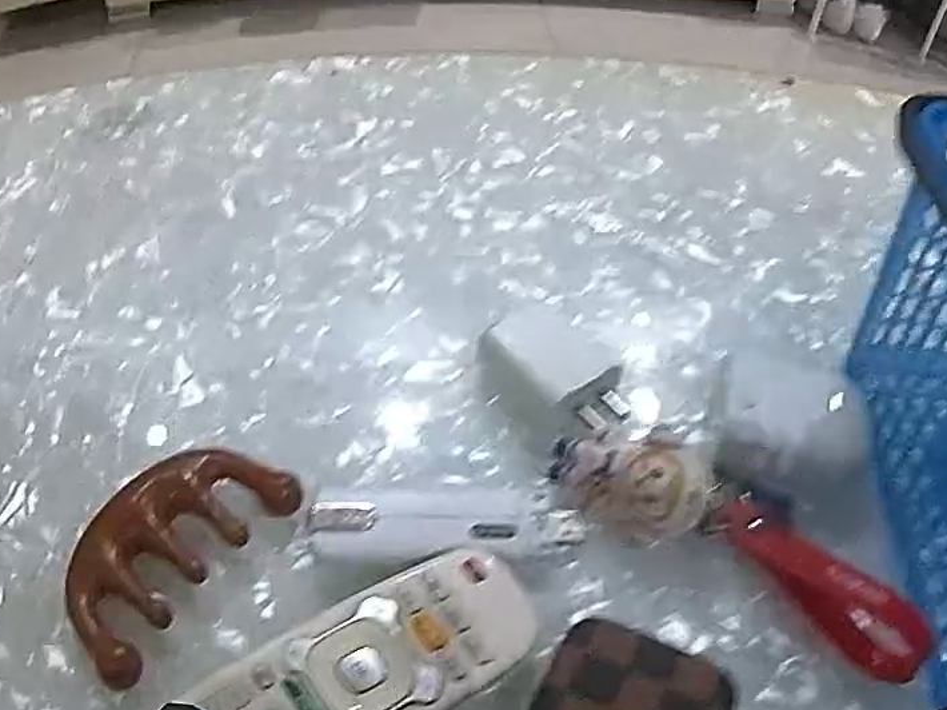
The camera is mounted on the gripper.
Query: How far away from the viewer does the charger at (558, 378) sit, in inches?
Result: 12.5
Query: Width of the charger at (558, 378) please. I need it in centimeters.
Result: 4.3
